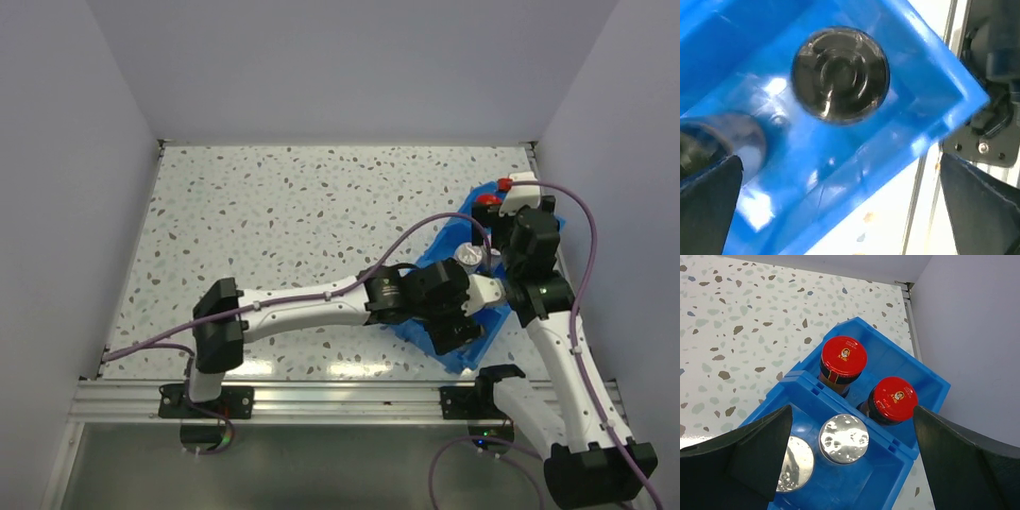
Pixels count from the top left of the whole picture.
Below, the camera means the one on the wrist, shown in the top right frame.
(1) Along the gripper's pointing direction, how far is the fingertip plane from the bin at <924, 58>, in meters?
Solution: 0.079 meters
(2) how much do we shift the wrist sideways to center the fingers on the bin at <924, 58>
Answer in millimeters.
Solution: right 48 millimeters
